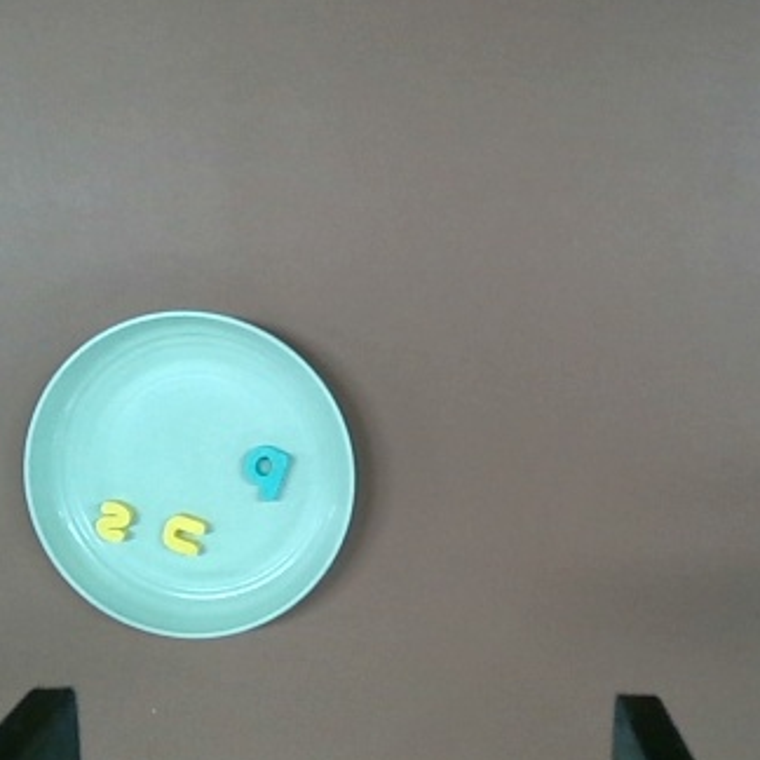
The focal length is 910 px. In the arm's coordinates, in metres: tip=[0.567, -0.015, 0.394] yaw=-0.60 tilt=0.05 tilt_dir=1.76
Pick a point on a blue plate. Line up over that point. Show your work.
Blue plate: pixel (186, 460)
Spot straight below the gripper: (415, 430)
Gap right in the image ≈ -0.141 m
Gap up in the image ≈ -0.017 m
Image right, in the arm's axes = (cos(yaw), sin(yaw)) = (cos(-0.60), sin(-0.60)) = (0.825, -0.565)
Image up, in the arm's axes = (-sin(yaw), cos(yaw)) = (0.565, 0.825)
Move = gap right × image right + gap up × image up = -0.141 × (0.825, -0.565) + (-0.017) × (0.565, 0.825) = (-0.126, 0.066) m
New position = tip + move = (0.567, -0.015) + (-0.126, 0.066) = (0.441, 0.051) m
Distance to move = √((-0.126)² + 0.066²) = 0.142 m
Lined up already (within 0.02 m)? 0.142 ≥ 0.02, so no
